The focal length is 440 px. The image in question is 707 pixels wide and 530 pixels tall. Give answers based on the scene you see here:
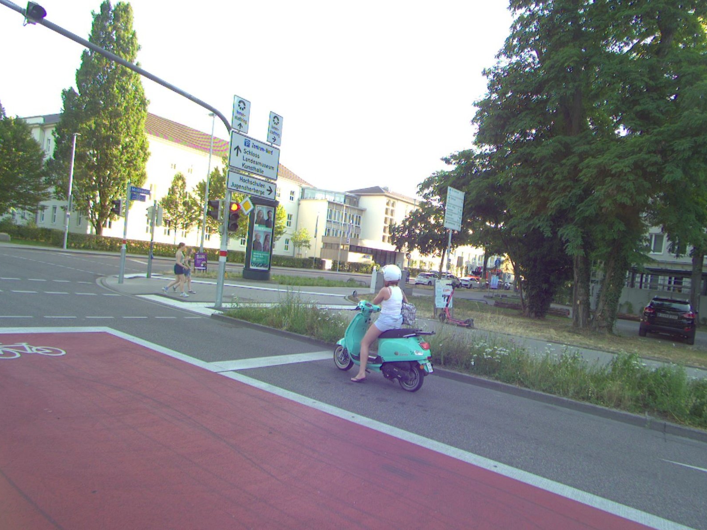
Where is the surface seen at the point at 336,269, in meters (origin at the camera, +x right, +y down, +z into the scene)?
(-2.14, 0.66, 59.48)

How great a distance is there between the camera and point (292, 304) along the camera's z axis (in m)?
10.0

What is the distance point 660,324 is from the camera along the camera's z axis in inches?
625

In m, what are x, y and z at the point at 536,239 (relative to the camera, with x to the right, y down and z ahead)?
(8.22, -1.09, 19.14)

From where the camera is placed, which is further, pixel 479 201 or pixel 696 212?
pixel 479 201

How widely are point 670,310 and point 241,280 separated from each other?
65.3 ft

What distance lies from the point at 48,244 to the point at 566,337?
1585 inches

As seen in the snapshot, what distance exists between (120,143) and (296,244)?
89.7 feet

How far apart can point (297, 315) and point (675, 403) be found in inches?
287

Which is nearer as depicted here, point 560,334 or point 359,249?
point 560,334

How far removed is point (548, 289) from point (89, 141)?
1495 inches

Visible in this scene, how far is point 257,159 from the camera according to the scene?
13.2m

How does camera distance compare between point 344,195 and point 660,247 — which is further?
point 344,195

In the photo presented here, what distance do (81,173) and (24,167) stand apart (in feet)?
16.7

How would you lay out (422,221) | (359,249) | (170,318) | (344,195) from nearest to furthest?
(170,318) < (422,221) < (359,249) < (344,195)

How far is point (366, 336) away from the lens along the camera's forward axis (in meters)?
6.38

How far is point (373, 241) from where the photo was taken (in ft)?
260

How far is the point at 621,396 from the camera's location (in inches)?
243

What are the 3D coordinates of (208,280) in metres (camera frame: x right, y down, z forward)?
(-7.29, 0.78, 22.57)

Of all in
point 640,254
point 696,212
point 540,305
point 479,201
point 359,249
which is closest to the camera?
point 696,212

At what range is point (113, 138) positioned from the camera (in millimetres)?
38526

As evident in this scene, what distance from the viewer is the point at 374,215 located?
261ft

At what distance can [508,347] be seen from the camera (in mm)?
7943
